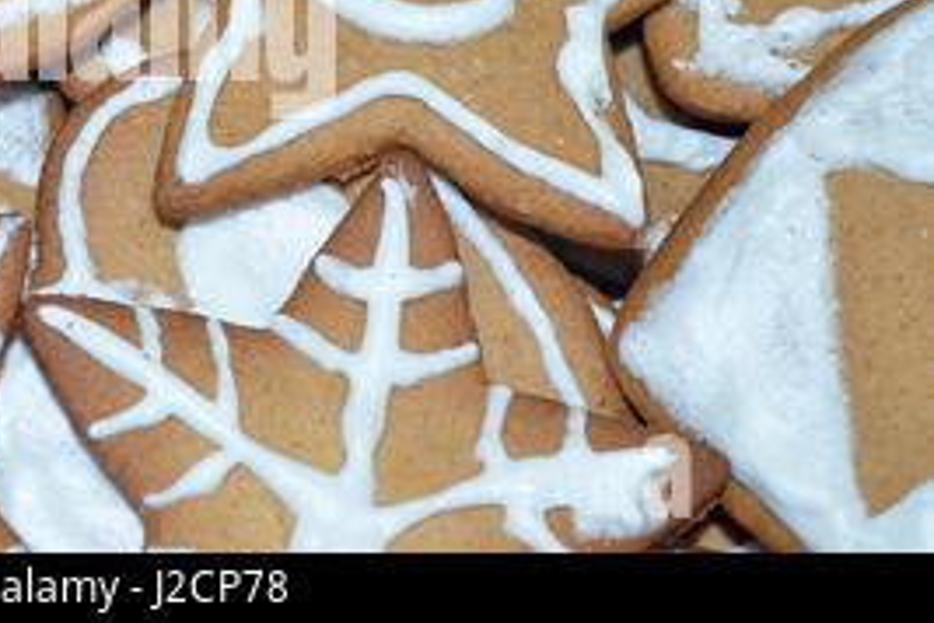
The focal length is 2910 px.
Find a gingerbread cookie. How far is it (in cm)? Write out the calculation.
Pixel: (355, 411)
Opposite edges: (40, 362), (718, 474)
Size in the image = √((718 − 40)² + (474 − 362)²) = 687 px
Actual size ≈ 6.8 cm
Distance = focal length × actual size ÷ size in the image = 2910 × 6.8 ÷ 687 = 28.8 cm
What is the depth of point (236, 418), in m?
0.287
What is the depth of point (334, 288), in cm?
29.2
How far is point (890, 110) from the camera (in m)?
0.300
